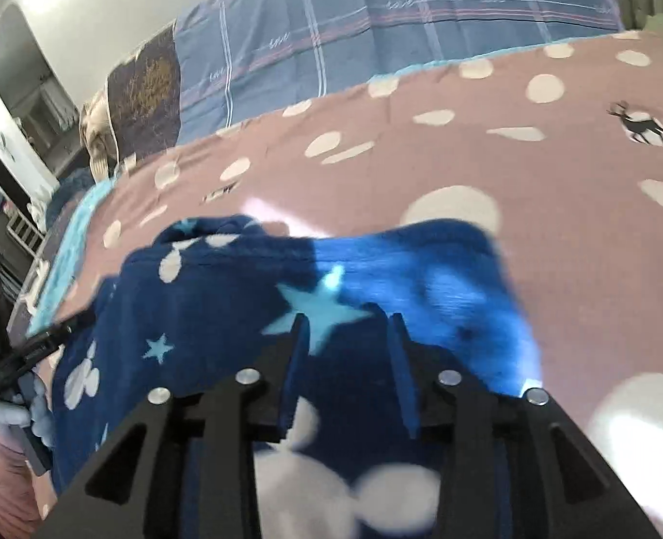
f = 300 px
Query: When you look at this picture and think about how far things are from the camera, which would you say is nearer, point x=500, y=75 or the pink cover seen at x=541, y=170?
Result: the pink cover seen at x=541, y=170
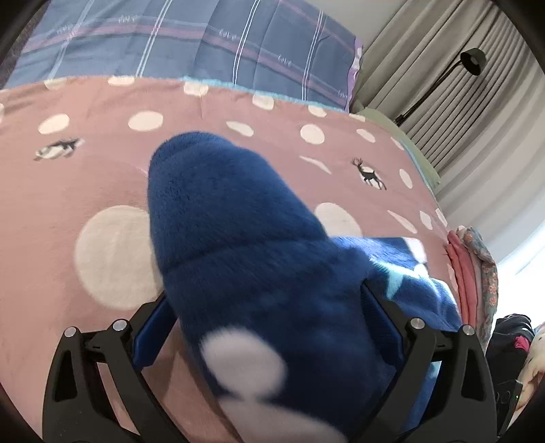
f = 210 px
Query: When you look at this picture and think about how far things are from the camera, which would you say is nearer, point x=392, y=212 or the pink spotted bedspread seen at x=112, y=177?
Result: the pink spotted bedspread seen at x=112, y=177
